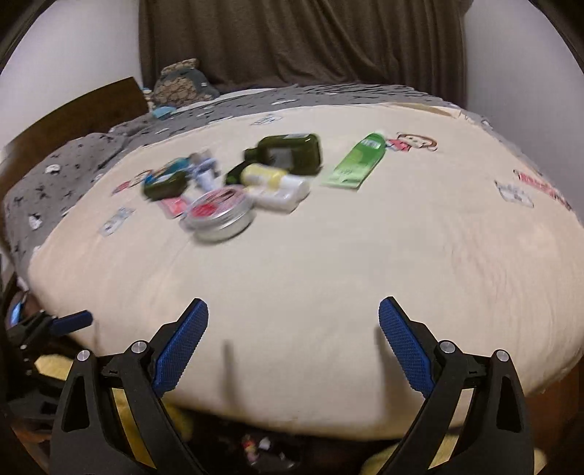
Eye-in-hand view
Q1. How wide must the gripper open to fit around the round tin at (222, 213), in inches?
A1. 2.4 in.

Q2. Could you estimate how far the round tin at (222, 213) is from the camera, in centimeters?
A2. 19.4 cm.

